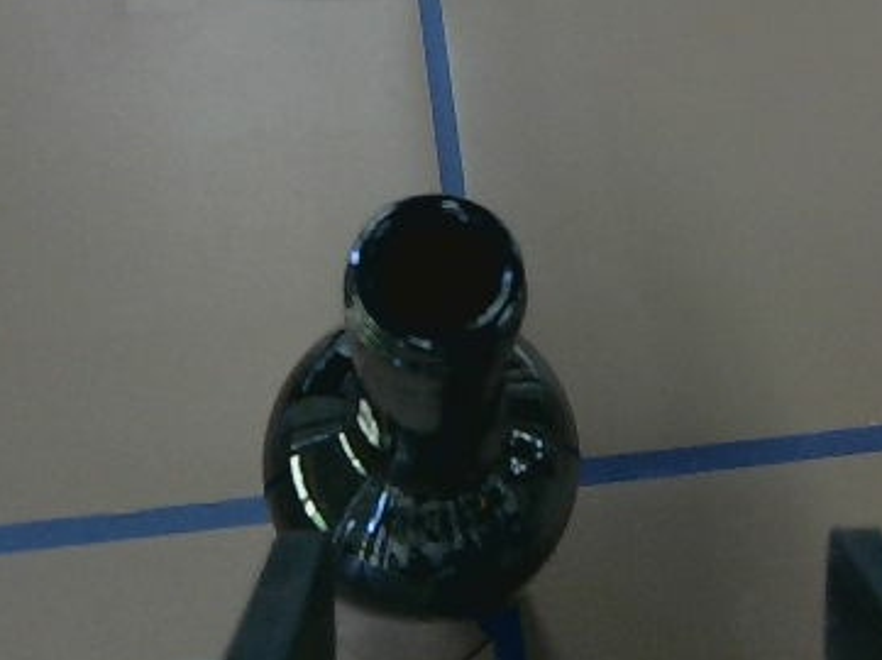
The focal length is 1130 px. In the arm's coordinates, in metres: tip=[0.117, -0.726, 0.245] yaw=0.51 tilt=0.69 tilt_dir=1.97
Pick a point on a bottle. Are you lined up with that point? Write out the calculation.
Bottle: pixel (419, 441)
Spot straight below the gripper: below the image
Offset right in the image ≈ -0.022 m
Offset up in the image ≈ 0.032 m
Image right, in the arm's axes = (cos(yaw), sin(yaw)) = (cos(0.51), sin(0.51)) = (0.873, 0.488)
Image up, in the arm's axes = (-sin(yaw), cos(yaw)) = (-0.488, 0.873)
Move = offset right × image right + offset up × image up = -0.022 × (0.873, 0.488) + 0.032 × (-0.488, 0.873) = (-0.035, 0.017) m
Target = tip + move = (0.117, -0.726) + (-0.035, 0.017) = (0.082, -0.709) m
Length of the move = √((-0.035)² + 0.017²) = 0.039 m
Lined up (within 0.02 m)? 0.039 ≥ 0.02, so no
